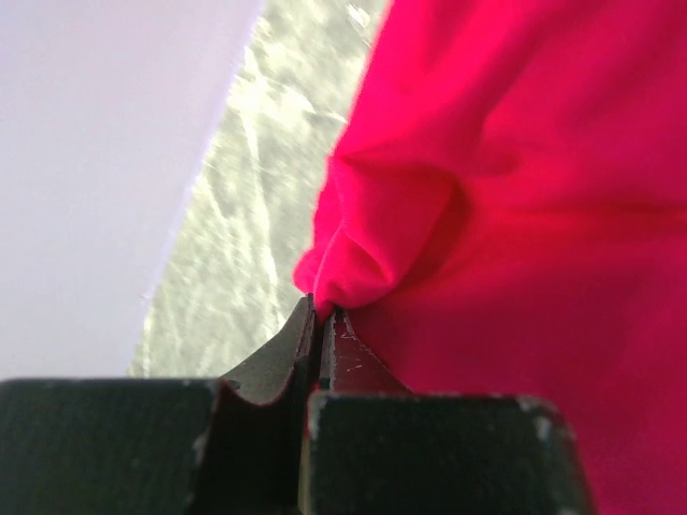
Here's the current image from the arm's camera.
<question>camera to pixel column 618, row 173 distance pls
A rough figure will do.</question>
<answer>Pixel column 618, row 173 has a depth from the camera of 5 in.</answer>
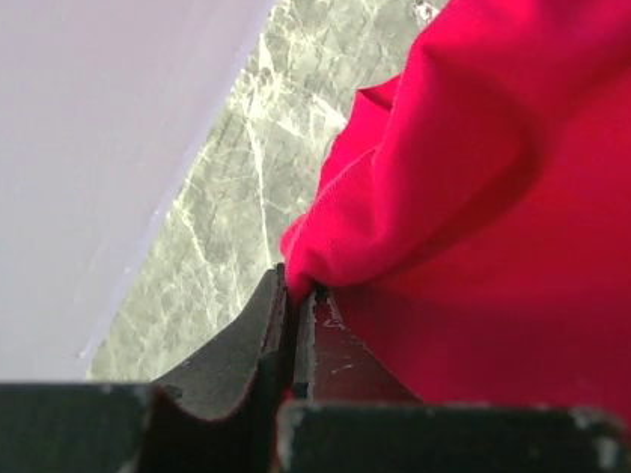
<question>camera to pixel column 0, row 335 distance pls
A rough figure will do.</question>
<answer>Pixel column 0, row 335 has a depth from the camera of 14 in.</answer>
